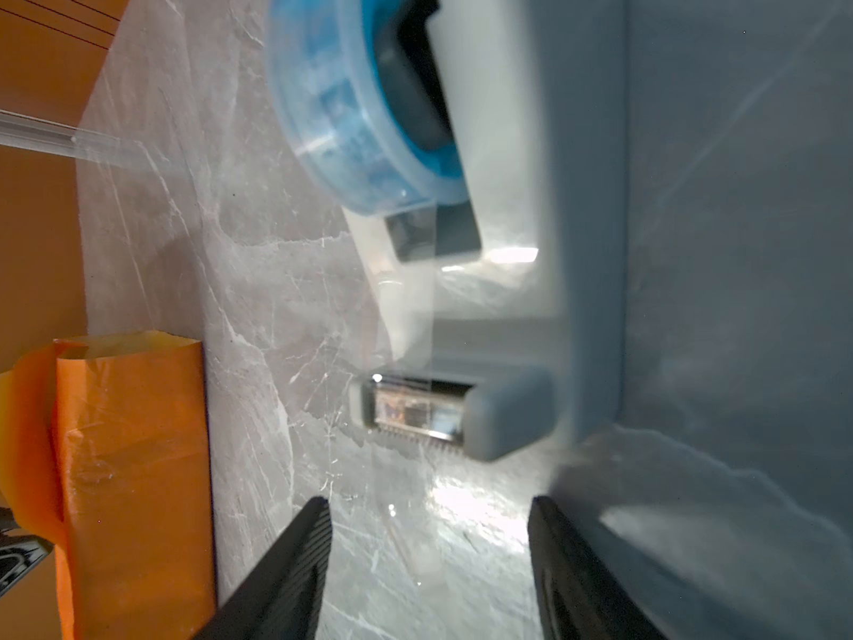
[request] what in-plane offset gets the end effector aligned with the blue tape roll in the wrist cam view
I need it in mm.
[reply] Left 11 mm; up 84 mm
